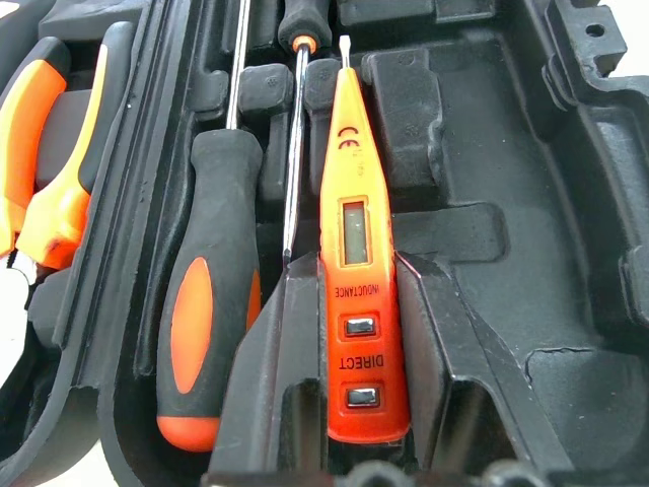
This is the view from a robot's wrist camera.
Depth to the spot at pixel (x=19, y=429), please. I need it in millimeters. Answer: Roughly 105 mm.
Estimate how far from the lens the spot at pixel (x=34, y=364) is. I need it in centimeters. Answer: Roughly 11.2 cm.
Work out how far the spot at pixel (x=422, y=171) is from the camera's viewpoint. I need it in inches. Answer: Roughly 4.6 in.
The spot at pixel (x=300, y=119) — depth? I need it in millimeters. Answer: Roughly 130 mm.
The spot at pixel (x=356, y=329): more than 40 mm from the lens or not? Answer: Yes.
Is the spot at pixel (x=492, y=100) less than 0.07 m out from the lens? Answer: No.
